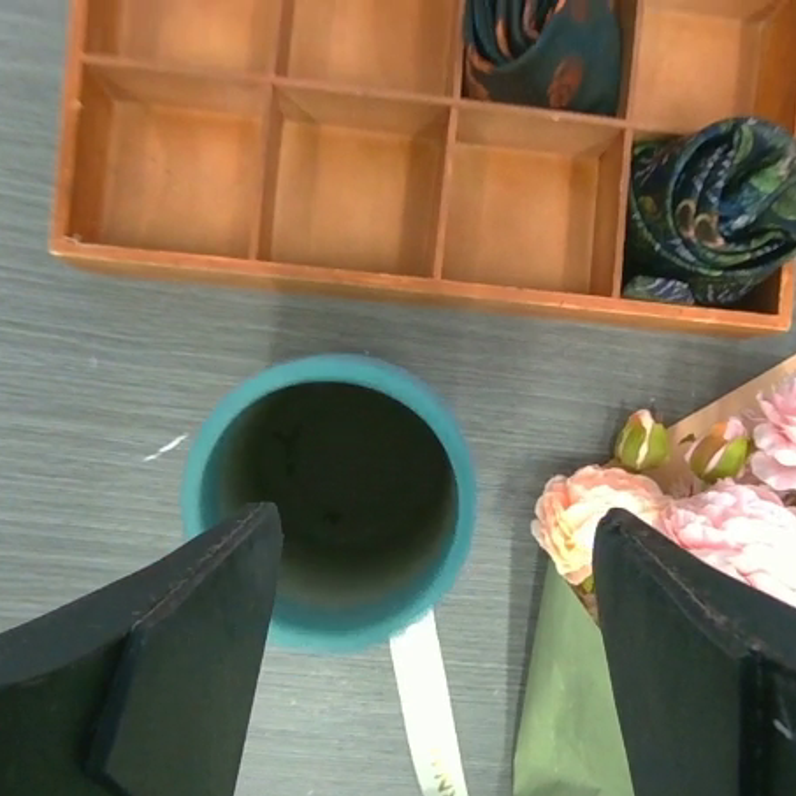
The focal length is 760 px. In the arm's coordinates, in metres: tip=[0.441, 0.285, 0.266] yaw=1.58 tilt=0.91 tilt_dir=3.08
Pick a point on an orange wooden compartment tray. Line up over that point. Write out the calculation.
Orange wooden compartment tray: pixel (282, 162)
Going straight down, the gripper lands at: (395, 481)
Error right in the image ~ -0.058 m
Error up in the image ~ 0.161 m
Image right, in the arm's axes = (cos(yaw), sin(yaw)) = (cos(1.58), sin(1.58)) = (-0.009, 1.000)
Image up, in the arm's axes = (-sin(yaw), cos(yaw)) = (-1.000, -0.009)
Move = error right * image right + error up * image up = -0.058 * (-0.009, 1.000) + 0.161 * (-1.000, -0.009) = (-0.160, -0.059) m
Goal = tip + move = (0.441, 0.285) + (-0.160, -0.059) = (0.281, 0.226) m
Distance to move = sqrt((-0.160)**2 + (-0.059)**2) = 0.171 m
Lined up before moving (within 0.02 m)? 0.171 >= 0.02, so no
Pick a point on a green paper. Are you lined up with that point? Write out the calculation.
Green paper: pixel (571, 774)
Going straight down, the gripper lands at: (395, 481)
Error right in the image ~ 0.084 m
Error up in the image ~ -0.140 m
Image right, in the arm's axes = (cos(yaw), sin(yaw)) = (cos(1.58), sin(1.58)) = (-0.009, 1.000)
Image up, in the arm's axes = (-sin(yaw), cos(yaw)) = (-1.000, -0.009)
Move = error right * image right + error up * image up = 0.084 * (-0.009, 1.000) + (-0.140) * (-1.000, -0.009) = (0.139, 0.085) m
Goal = tip + move = (0.441, 0.285) + (0.139, 0.085) = (0.580, 0.370) m
Distance to move = sqrt(0.139**2 + 0.085**2) = 0.163 m
Lined up (within 0.02 m)? 0.163 >= 0.02, so no
